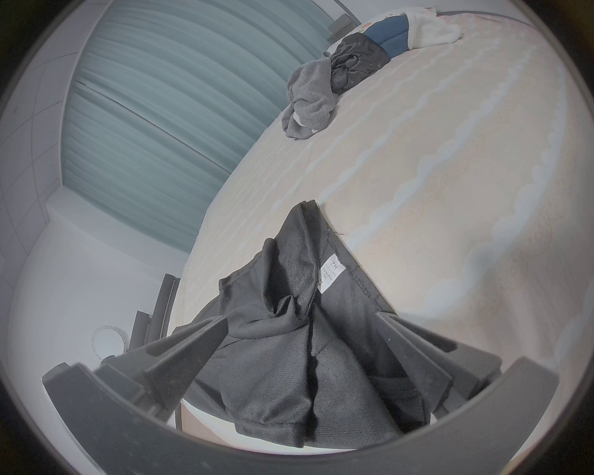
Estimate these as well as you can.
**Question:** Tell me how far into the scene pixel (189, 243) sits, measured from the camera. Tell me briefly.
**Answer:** The depth is 2.14m.

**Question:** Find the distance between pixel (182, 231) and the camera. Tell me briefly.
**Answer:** That's 1.96m.

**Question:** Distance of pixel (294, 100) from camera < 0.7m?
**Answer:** yep

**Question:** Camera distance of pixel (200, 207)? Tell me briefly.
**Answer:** About 1.76m from the camera.

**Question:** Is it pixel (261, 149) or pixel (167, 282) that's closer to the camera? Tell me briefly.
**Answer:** Pixel (261, 149), by the look of it.

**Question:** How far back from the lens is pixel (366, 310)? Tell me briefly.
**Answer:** 0.10m from the camera.

